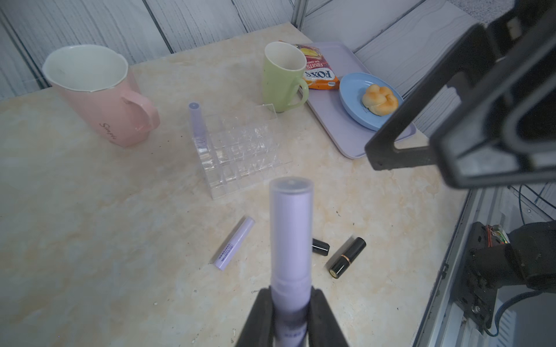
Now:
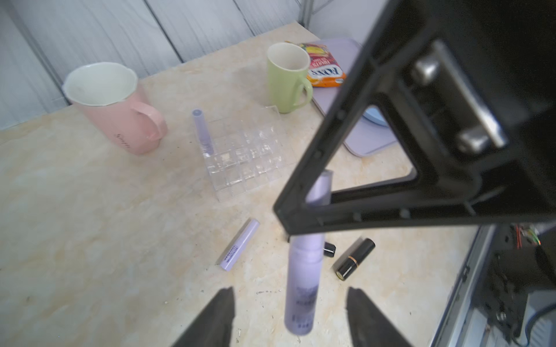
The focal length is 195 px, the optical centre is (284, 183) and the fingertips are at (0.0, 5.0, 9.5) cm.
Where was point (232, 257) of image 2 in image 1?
[227, 256]
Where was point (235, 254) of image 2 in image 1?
[230, 253]
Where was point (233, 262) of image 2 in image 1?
[228, 261]
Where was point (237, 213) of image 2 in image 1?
[232, 211]
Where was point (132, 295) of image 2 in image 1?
[117, 297]
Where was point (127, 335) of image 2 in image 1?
[112, 339]
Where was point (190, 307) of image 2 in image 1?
[183, 308]
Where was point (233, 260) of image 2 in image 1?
[227, 259]
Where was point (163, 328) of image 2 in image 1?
[152, 330]
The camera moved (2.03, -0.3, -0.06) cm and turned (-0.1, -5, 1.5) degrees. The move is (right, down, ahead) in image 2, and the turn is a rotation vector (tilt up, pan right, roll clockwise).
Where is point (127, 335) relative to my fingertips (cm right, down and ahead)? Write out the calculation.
Match in image 1: (112, 339)
Lens distortion: small
Without the rotation = (112, 339) rotated by (0.1, 5, -1.5) degrees = (144, 332)
Disparity in x = 144 - 127 = 17 px
Pixels from centre = 144 - 284 = -140 px
Depth = (focal length · move right - pixels from centre · move ahead) / disparity = (195 · 2.03 - (-140) · (-0.06)) / 17 = (395.85 - 8.4) / 17 = 387.45 / 17 = 22.8 cm
Right of the camera ≈ -18.5 cm
Down from the camera ≈ 16.7 cm
From the fingertips = (right, down, depth) - fingertips = (-18.5, 16.7, 22.8) - (0.0, 5.0, 9.5) = (-18.5, 11.7, 13.3) cm
Would the fingertips close on that exact spot? no
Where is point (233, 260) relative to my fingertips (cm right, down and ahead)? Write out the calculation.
Match in image 1: (227, 259)
Lens distortion: small
Without the rotation = (227, 259) rotated by (0.1, 5, -1.5) degrees = (247, 258)
Disparity in x = 247 - 233 = 14 px
Pixels from centre = 247 - 284 = -37 px
Depth = (focal length · move right - pixels from centre · move ahead) / disparity = (195 · 2.03 - (-37) · (-0.06)) / 14 = (395.85 - 2.22) / 14 = 393.63 / 14 = 28.1 cm
Right of the camera ≈ -7.4 cm
Down from the camera ≈ 10.5 cm
From the fingertips = (right, down, depth) - fingertips = (-7.4, 10.5, 28.1) - (0.0, 5.0, 9.5) = (-7.4, 5.5, 18.6) cm
Would the fingertips close on that exact spot? no
